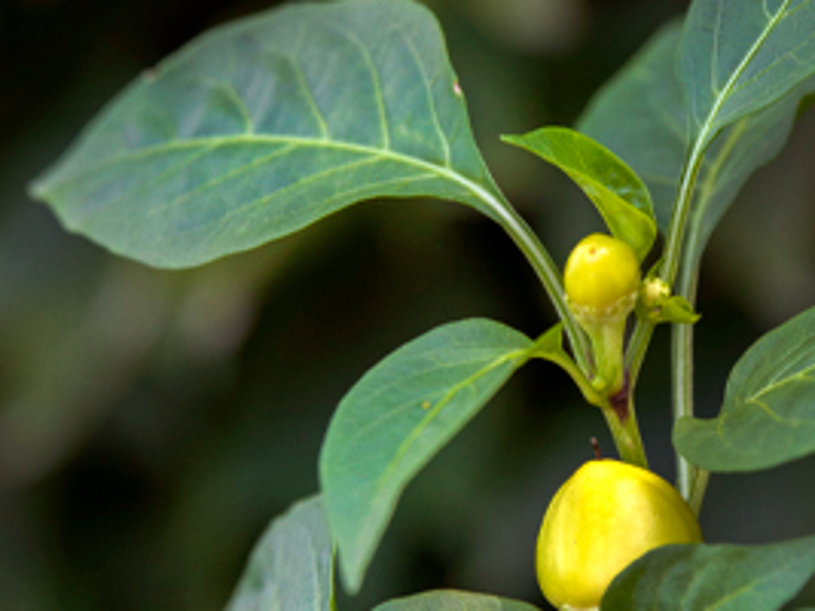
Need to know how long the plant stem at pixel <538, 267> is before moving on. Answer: 3.8 centimeters
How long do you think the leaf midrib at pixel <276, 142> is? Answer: 7.9 centimeters
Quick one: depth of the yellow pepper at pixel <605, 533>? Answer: 27.6 centimeters
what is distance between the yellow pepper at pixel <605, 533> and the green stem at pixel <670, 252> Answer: 5.2 centimeters
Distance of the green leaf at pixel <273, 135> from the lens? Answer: 30.5 centimeters
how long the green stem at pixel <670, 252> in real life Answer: 4.3 centimeters
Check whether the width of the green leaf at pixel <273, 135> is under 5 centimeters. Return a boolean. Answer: True
